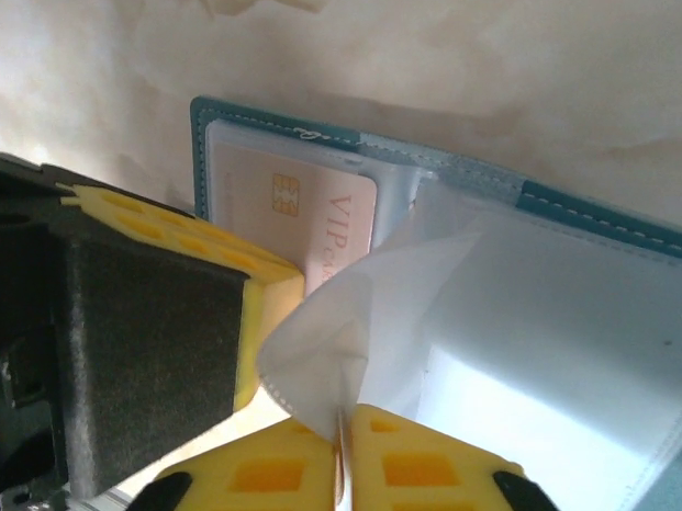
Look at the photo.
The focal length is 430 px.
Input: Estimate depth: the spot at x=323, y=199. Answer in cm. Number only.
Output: 12.2
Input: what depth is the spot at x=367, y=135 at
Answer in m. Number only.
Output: 0.118
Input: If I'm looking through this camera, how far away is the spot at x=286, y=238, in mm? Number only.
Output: 132
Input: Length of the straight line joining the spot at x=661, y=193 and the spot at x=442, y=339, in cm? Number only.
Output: 6.3
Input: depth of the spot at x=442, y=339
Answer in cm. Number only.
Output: 12.2
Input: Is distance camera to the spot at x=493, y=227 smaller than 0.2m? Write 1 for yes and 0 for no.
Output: 1
